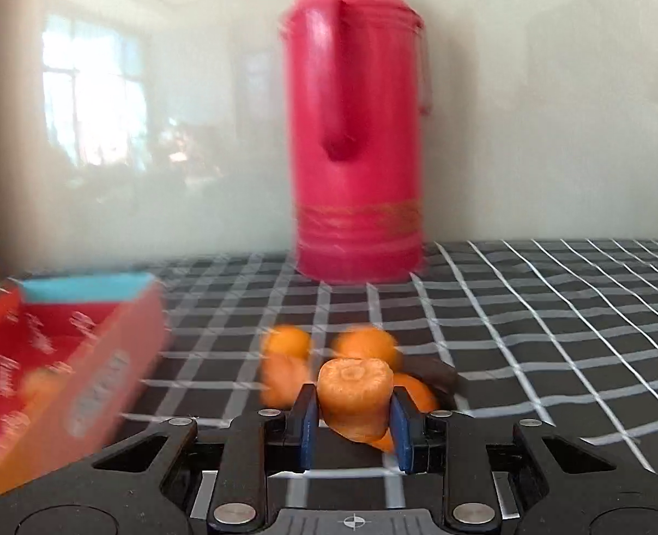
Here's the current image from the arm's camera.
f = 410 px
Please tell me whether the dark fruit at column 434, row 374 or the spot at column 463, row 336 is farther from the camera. the spot at column 463, row 336
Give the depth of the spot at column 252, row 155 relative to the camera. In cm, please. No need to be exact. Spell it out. fifty-one centimetres
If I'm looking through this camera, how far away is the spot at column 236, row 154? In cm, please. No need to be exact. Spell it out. fifty-one centimetres
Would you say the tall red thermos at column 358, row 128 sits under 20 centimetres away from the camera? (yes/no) no
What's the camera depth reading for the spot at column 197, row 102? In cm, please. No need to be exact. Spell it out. fifty centimetres
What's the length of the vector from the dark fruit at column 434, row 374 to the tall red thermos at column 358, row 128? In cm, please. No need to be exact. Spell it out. twenty-four centimetres
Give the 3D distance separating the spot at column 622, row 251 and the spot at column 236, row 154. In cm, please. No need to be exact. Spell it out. fifty-four centimetres
